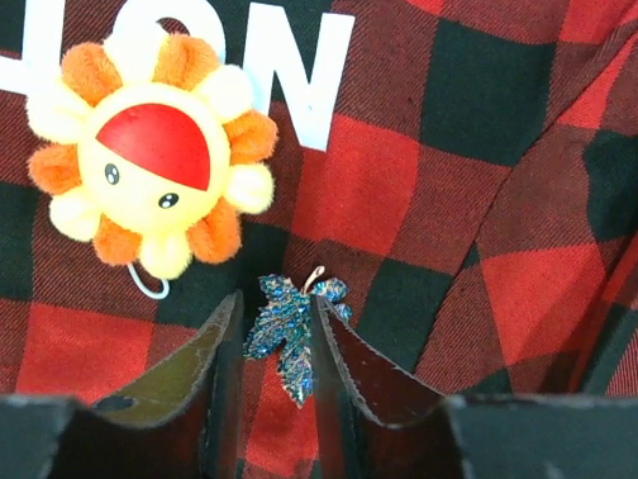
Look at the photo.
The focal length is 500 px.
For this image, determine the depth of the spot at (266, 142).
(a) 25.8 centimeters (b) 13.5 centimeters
(b)
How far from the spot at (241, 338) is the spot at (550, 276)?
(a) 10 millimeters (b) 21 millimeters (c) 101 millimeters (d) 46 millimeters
(c)
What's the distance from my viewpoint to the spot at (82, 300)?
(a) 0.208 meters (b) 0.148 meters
(b)
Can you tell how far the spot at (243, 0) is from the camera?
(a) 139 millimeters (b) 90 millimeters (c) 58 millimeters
(a)
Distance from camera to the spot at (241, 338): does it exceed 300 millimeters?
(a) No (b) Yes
(a)
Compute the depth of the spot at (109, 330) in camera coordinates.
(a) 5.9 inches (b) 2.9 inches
(a)
